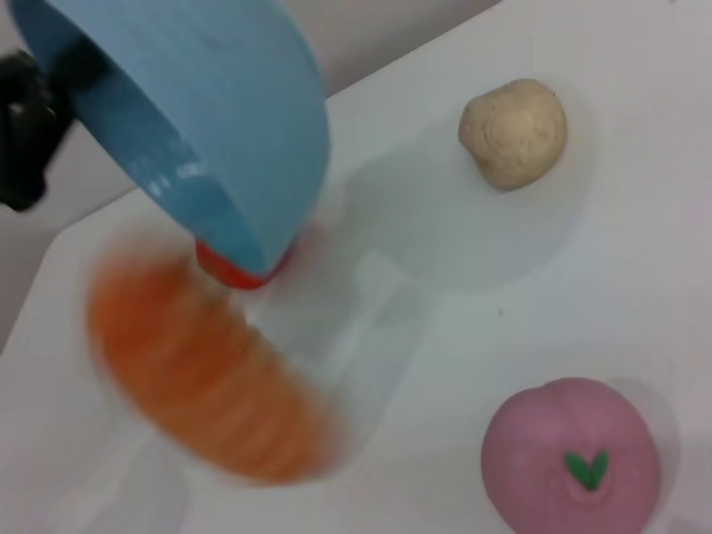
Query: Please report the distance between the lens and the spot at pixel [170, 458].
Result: 484 millimeters.
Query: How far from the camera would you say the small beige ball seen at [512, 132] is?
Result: 353 millimeters.
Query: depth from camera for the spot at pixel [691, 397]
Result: 264 millimeters.
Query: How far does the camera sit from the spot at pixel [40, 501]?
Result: 586 millimeters.
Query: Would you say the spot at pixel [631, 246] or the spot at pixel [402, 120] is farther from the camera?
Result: The spot at pixel [402, 120].
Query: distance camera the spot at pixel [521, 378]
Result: 319 millimeters.
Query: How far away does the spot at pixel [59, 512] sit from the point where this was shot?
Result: 554 millimeters.
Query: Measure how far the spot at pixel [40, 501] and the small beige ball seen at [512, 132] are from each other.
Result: 505 millimeters.
